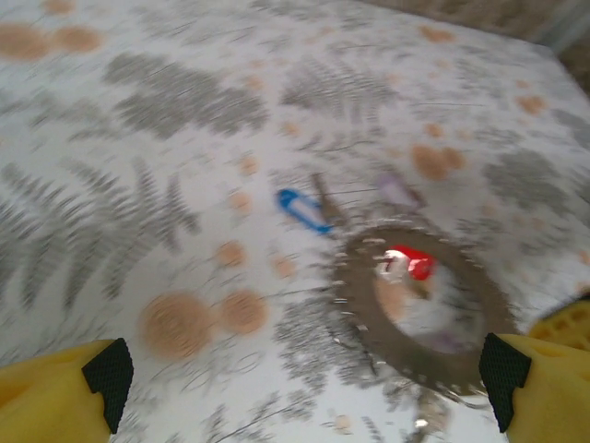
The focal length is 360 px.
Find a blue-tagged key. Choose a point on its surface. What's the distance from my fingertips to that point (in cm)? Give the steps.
Where the fingertips would meet: at (305, 353), depth ≈ 9.4 cm
Blue-tagged key: at (303, 209), depth ≈ 28.4 cm
Forward = object depth - fingertip depth = 28.4 - 9.4 = 19.0 cm
Right of the fingertips ≈ 0.3 cm
Down from the fingertips ≈ -4.5 cm
Distance = √(forward² + right² + down²) = √(19.0² + 0.3² + (-4.5)²) = 19.5 cm
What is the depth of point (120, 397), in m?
0.090
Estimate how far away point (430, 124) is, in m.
0.411
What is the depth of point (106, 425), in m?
0.084
